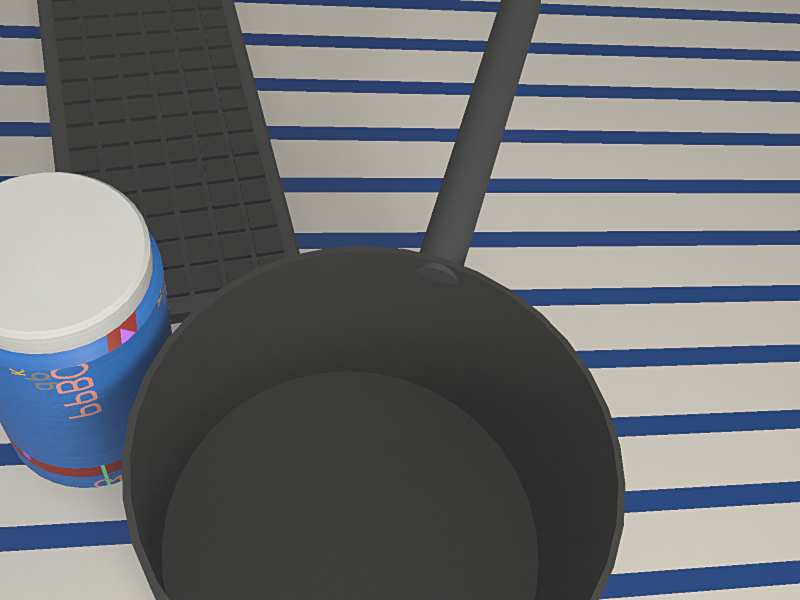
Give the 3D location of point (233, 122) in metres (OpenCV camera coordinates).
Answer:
(-0.105, -0.112, 0.574)

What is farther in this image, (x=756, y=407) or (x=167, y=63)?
(x=167, y=63)

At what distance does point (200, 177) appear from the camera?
1.796 feet

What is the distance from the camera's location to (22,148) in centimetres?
56.2

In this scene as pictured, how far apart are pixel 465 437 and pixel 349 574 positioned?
0.10 metres

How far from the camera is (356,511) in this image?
18.25 inches

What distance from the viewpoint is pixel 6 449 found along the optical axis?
460mm

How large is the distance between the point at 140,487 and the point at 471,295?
169mm

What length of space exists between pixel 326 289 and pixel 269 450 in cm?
9.8

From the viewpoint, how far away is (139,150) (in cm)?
55.2

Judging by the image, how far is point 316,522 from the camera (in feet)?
1.50

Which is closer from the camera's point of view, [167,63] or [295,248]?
[295,248]

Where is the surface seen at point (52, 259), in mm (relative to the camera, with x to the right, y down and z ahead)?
(-133, -16, 350)

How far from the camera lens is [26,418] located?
1.263ft

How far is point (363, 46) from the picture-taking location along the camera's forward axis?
652 millimetres

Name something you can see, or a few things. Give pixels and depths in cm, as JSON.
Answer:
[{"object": "keyboard", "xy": [169, 132], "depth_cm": 56.3}]

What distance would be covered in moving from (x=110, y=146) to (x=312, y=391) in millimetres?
200

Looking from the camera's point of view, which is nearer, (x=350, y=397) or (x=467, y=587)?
(x=467, y=587)
